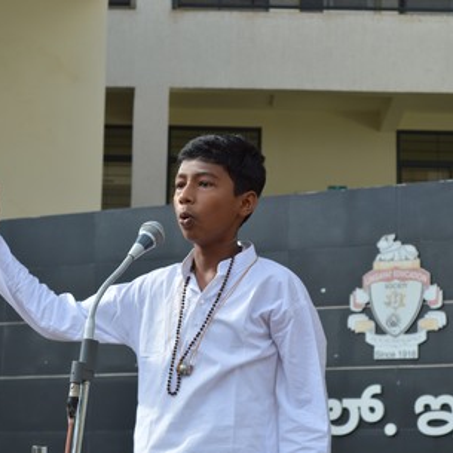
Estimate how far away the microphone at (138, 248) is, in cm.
391.0
